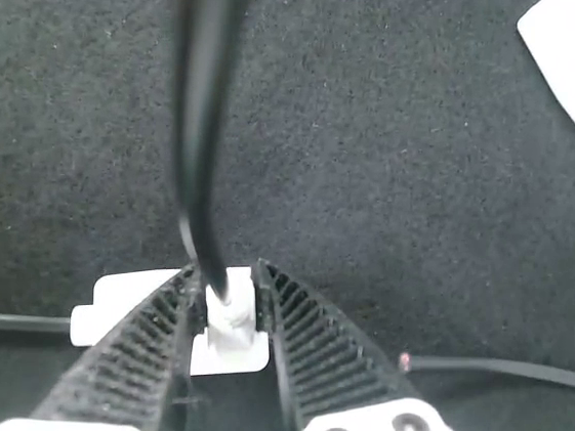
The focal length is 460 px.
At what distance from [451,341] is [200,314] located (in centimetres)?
7.7

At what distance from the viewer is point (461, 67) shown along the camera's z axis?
0.498 ft

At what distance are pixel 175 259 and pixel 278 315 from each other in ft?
0.143

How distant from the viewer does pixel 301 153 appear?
0.144 meters

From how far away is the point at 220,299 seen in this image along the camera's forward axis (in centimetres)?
12.1

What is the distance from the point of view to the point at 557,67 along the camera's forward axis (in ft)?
0.500

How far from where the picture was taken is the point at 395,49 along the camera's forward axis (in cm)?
15.0

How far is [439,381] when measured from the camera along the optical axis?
0.140 meters

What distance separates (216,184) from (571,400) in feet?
0.419

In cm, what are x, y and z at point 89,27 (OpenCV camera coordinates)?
(-6.0, -5.7, 14.1)

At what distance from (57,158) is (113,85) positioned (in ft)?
0.090

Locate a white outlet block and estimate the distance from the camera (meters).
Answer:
(113, 302), 0.134 meters

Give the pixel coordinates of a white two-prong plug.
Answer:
(230, 330)

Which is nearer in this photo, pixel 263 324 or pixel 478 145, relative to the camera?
pixel 263 324

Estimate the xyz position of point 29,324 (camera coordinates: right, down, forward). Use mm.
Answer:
(-74, 31, 133)

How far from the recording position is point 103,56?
0.463 ft

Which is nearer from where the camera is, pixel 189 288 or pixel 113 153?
pixel 189 288

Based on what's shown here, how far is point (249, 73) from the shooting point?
0.476 ft
